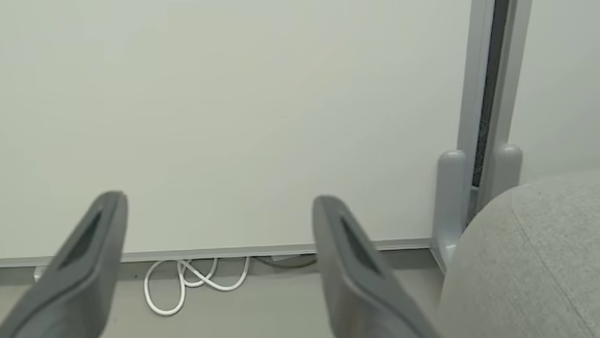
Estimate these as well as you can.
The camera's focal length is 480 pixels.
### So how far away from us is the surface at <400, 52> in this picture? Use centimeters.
In camera coordinates, the surface at <400, 52> has a depth of 68.0 centimeters.

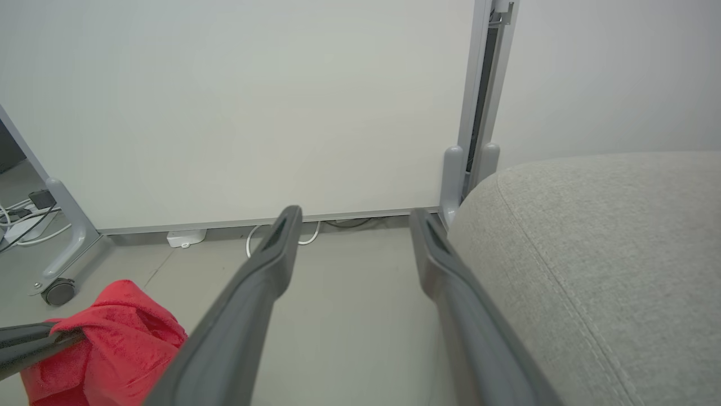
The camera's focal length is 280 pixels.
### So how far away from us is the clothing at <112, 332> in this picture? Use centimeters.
In camera coordinates, the clothing at <112, 332> has a depth of 22.1 centimeters.

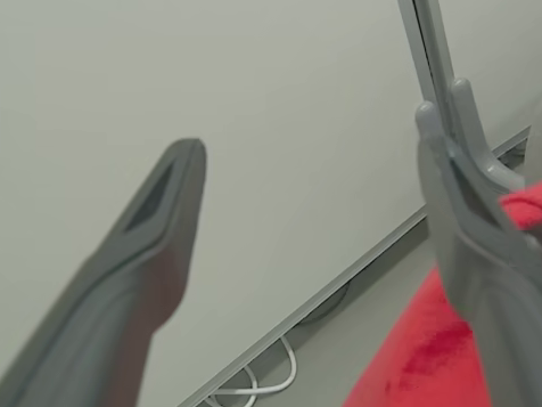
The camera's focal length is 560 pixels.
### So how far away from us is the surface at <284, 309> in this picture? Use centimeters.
In camera coordinates, the surface at <284, 309> has a depth of 80.3 centimeters.

